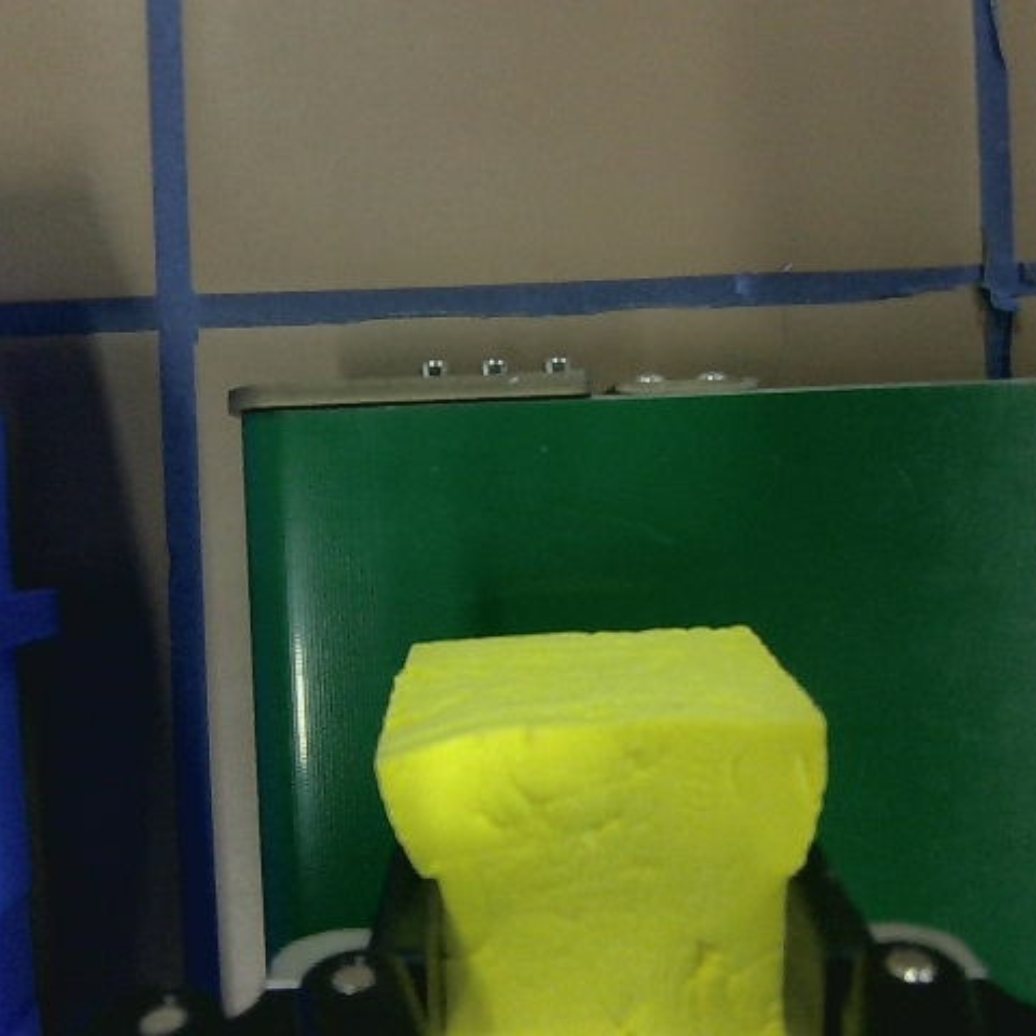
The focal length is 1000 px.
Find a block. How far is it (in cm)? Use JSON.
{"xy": [605, 797], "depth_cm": 13.2}
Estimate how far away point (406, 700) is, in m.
0.15
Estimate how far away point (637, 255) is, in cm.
29.1
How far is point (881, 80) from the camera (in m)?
0.29
